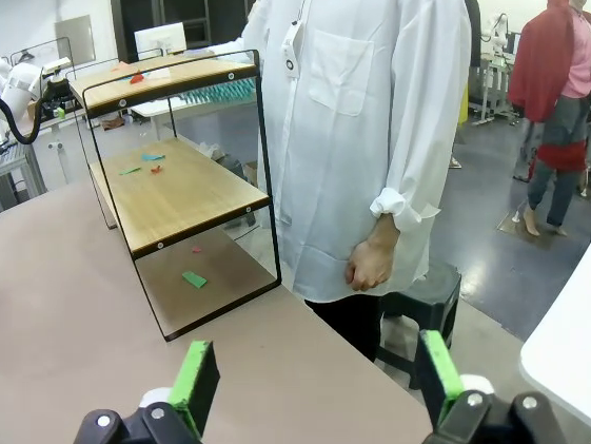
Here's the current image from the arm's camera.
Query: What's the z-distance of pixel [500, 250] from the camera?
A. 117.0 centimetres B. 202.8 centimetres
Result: B. 202.8 centimetres
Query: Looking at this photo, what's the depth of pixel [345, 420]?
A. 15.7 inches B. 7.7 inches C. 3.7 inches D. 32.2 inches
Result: A. 15.7 inches
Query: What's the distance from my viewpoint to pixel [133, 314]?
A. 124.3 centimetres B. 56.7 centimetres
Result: B. 56.7 centimetres
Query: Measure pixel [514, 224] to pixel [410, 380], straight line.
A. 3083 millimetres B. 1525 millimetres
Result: B. 1525 millimetres
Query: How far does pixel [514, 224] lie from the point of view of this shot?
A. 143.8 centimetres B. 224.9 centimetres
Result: B. 224.9 centimetres
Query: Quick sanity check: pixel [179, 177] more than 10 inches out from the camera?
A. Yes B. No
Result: A. Yes
